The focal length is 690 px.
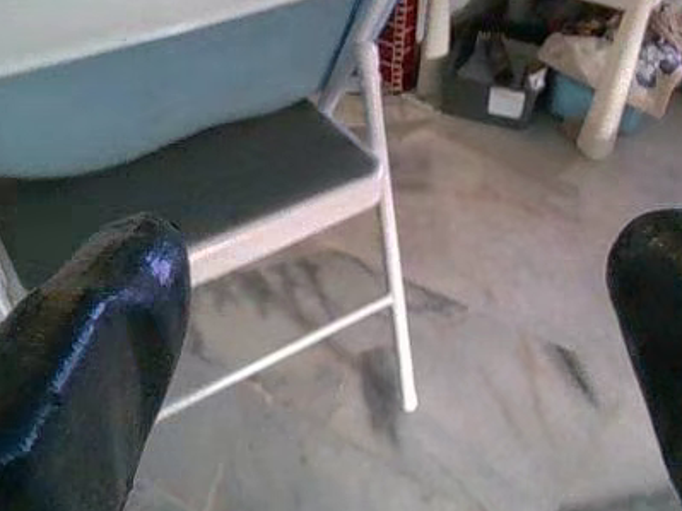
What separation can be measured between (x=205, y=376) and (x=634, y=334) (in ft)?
3.168

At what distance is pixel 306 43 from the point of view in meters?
0.679

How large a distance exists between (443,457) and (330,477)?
0.151 m

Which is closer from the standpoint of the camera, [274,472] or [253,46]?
[253,46]

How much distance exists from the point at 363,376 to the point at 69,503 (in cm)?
95.9

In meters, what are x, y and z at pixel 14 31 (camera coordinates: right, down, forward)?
(-0.219, -0.150, 0.456)

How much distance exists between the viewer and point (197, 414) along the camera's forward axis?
96.9 cm

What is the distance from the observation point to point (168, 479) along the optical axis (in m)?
0.897

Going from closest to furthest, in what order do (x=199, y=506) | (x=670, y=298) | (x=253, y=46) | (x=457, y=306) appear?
(x=670, y=298) → (x=253, y=46) → (x=199, y=506) → (x=457, y=306)

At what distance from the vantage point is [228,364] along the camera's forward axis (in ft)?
3.389

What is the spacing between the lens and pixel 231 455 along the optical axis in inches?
36.31

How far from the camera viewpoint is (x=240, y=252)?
0.660 metres

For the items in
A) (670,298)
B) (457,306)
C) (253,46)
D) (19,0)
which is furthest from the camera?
(457,306)

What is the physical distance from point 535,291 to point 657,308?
1087mm

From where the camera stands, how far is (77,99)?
1.850ft

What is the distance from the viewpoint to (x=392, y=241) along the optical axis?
0.828 m

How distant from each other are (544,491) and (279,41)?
63.7 centimetres

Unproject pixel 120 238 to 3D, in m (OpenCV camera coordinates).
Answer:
(-0.028, -0.002, 0.087)

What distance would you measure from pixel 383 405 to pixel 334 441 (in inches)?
3.48

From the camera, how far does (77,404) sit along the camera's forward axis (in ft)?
0.218

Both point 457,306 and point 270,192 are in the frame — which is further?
point 457,306

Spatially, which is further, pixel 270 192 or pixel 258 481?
pixel 258 481

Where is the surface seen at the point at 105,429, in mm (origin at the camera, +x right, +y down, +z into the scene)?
(-25, 18, 73)
